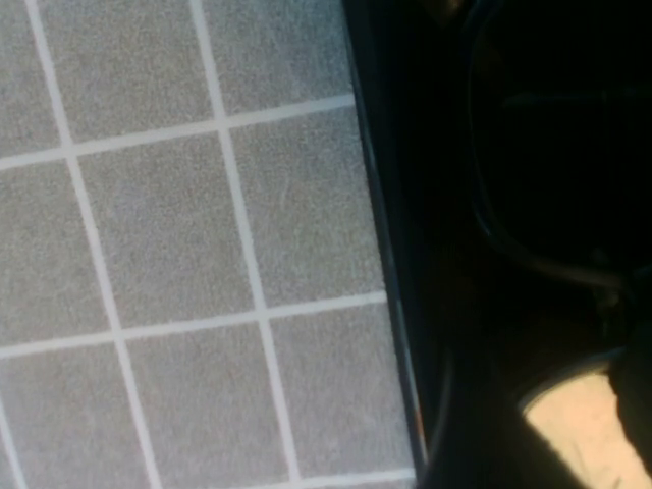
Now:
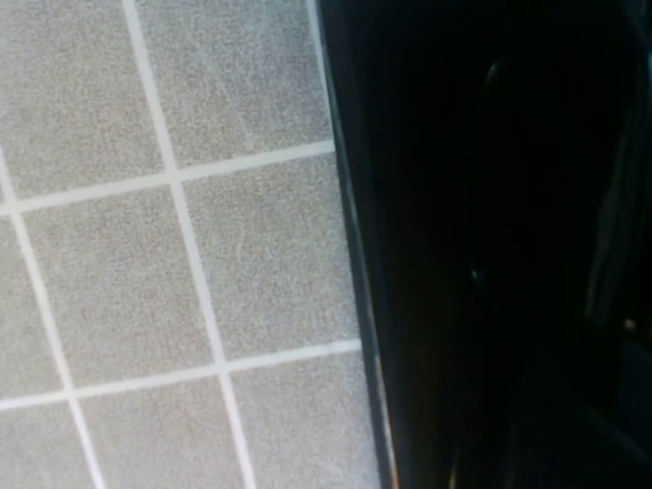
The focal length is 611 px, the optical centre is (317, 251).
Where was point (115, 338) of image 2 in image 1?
[161, 282]
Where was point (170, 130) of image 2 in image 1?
[220, 78]
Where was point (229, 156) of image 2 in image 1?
[276, 104]
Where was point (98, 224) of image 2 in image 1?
[149, 169]
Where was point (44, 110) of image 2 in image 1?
[101, 56]
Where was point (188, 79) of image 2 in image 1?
[240, 27]
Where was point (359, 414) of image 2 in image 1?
[395, 365]
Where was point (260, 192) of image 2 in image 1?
[305, 140]
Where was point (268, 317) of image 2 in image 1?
[308, 266]
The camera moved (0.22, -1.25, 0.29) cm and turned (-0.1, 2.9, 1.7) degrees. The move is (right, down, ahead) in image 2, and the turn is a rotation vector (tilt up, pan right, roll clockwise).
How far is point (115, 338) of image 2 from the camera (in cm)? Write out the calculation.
In image 1: (161, 282)
Lens distortion: small
With the camera's turn undone = (161, 282) rotated by (0.1, -2.9, -1.7) degrees = (129, 287)
Shift in y = 287 - 338 = -51 px
Pixels from centre = 287 - 251 = 36 px
Depth = (focal length × move down - pixels from centre × move ahead) / shift = (611 × (-1.25) - 36 × 0.29) / (-51) = (-763.75 - 10.44) / (-51) = -774.19 / (-51) = 15.2 cm
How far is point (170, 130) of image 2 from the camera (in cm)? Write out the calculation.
In image 1: (220, 78)
Lens distortion: small
With the camera's turn undone = (220, 78) rotated by (0.1, -2.9, -1.7) degrees = (183, 79)
Shift in y = 79 - 130 = -51 px
Pixels from centre = 79 - 251 = -172 px
Depth = (focal length × move down - pixels from centre × move ahead) / shift = (611 × (-1.25) - (-172) × 0.29) / (-51) = (-763.75 - (-49.88)) / (-51) = -713.87 / (-51) = 14.0 cm
